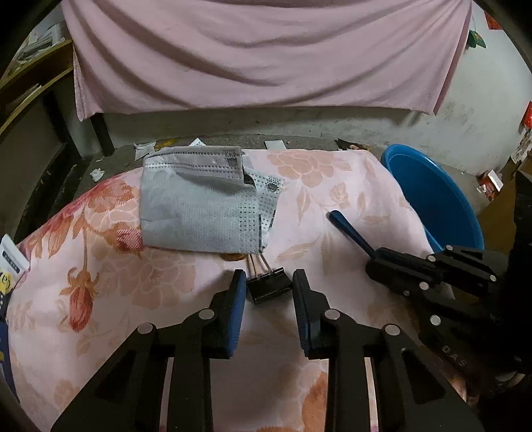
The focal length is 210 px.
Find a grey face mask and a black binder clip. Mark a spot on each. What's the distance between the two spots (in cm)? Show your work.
Grey face mask: at (203, 208), depth ≈ 10.8 cm
Black binder clip: at (267, 288), depth ≈ 11.4 cm
Difference across the image ≈ 5.8 cm
Depth difference = 11.4 − 10.8 = 0.6 cm
Distance = √(difference across the image² + depth difference²) = √(5.8² + 0.6²) = 5.8 cm
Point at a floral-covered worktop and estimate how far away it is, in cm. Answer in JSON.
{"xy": [159, 282], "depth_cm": 11.0}
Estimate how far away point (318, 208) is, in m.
0.150
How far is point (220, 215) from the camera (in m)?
0.107
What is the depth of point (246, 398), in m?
0.075
